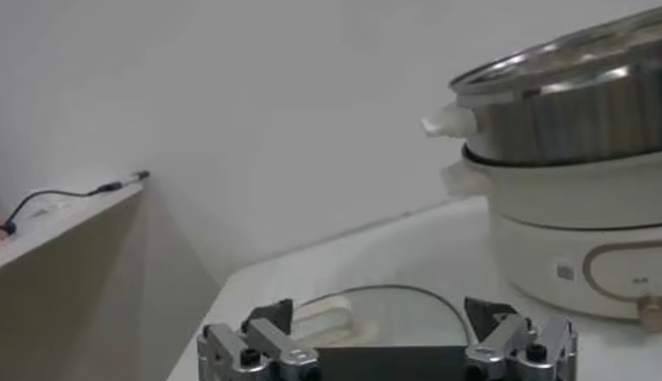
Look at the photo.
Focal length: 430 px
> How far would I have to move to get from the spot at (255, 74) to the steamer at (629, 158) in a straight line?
57.2 cm
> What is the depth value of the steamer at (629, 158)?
28.3 cm
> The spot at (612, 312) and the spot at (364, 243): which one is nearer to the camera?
the spot at (612, 312)
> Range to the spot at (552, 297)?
36.9 cm
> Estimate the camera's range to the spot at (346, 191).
76.6 cm
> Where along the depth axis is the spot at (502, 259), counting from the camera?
43.3 cm
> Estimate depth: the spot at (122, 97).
74.9 cm
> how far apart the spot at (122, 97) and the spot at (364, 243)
47.3 cm
